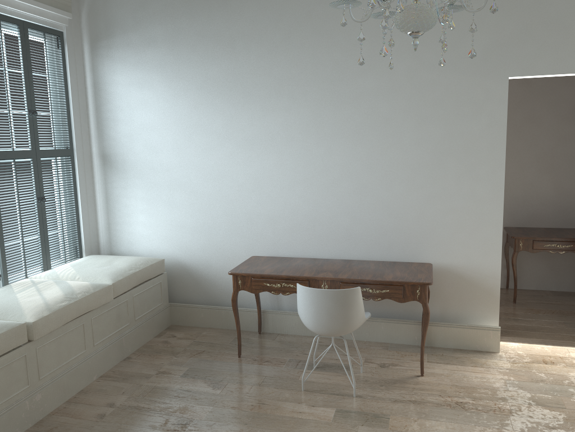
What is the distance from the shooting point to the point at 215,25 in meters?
4.02

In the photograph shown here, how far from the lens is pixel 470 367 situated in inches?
137

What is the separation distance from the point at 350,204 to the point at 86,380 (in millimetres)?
2283

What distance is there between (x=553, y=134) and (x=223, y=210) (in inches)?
132

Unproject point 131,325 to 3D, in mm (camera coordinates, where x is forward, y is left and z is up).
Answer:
(3867, 1210, -853)

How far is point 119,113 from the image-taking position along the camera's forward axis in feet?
14.4

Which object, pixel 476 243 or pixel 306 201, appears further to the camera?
pixel 306 201

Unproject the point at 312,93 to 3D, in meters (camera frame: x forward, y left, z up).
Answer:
(3.90, -0.20, 0.96)

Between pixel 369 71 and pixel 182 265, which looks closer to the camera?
pixel 369 71

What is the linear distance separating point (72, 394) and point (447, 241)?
2.83 metres

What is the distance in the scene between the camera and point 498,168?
3612 millimetres

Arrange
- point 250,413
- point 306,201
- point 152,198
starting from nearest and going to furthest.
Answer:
1. point 250,413
2. point 306,201
3. point 152,198

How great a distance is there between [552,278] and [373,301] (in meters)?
2.32

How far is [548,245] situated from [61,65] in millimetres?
4577

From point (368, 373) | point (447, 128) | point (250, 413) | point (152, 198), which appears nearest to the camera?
point (250, 413)

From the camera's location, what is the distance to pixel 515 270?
4718mm

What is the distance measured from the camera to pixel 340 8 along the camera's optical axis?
1926 mm

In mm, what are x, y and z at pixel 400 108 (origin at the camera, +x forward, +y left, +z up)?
(3735, -844, 802)

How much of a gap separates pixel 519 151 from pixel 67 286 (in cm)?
433

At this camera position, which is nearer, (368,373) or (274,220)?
(368,373)

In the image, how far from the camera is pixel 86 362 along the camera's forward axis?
335 cm

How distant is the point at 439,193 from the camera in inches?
148

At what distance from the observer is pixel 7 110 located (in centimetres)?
361
